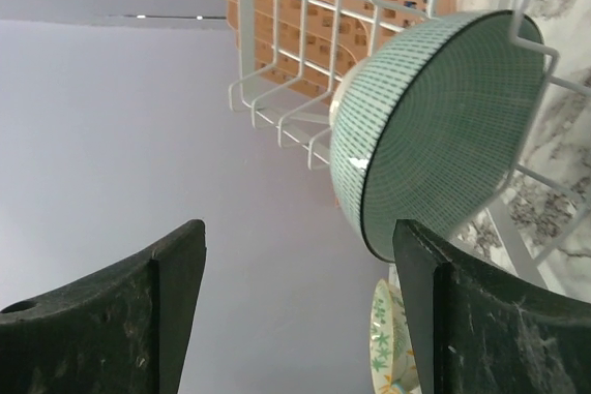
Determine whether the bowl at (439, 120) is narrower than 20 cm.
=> Yes.
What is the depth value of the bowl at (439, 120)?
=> About 184 mm from the camera.
